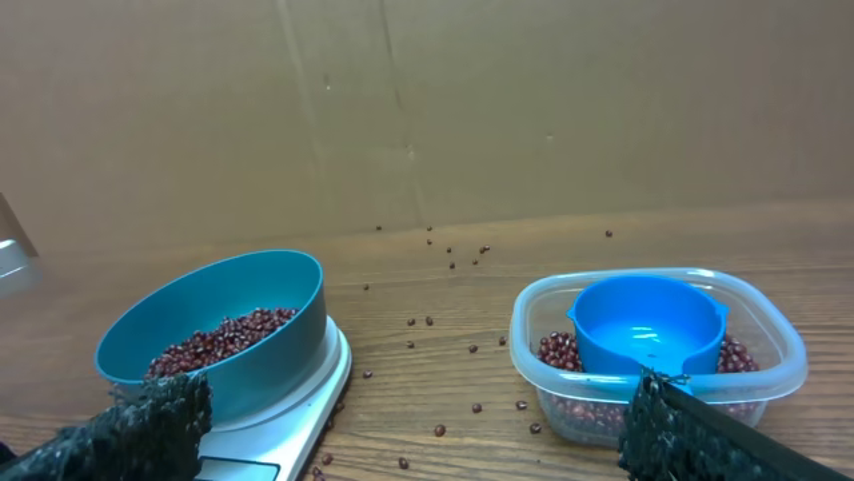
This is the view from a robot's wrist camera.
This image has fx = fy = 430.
> How far does the scale seen at (256, 448) sit from the gripper fingertips? Answer in a sentence.
Measured at the fingertips, my distance to the scale seen at (256, 448) is 10.3 in.
> Are the gripper fingertips closer than 6 in to the small blue scoop? Reply YES or NO.
NO
